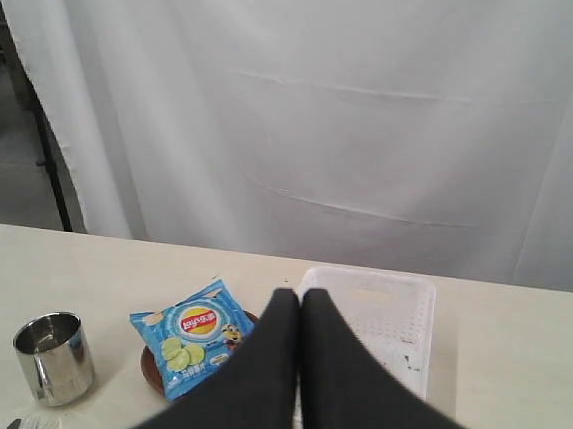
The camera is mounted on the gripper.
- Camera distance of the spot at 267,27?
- Approximately 91.8 cm
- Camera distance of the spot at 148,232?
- Approximately 120.9 cm
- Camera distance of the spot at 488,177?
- Approximately 95.4 cm
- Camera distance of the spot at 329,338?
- Approximately 9.1 cm
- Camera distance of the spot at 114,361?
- Approximately 59.2 cm
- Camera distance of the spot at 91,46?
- Approximately 96.2 cm
